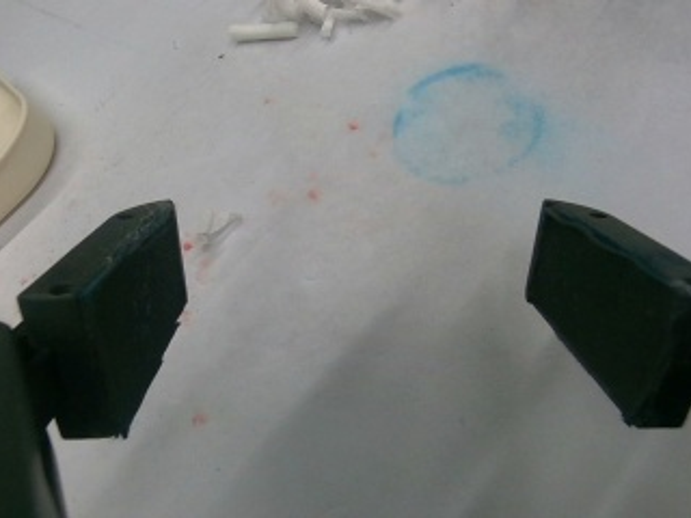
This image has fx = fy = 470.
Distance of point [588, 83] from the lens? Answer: About 14.3 centimetres
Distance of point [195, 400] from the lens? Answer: About 13.0 centimetres
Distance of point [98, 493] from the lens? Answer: About 12.5 centimetres
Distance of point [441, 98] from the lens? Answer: About 15.6 centimetres
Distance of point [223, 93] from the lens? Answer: About 19.2 centimetres
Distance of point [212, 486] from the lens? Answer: About 11.7 centimetres
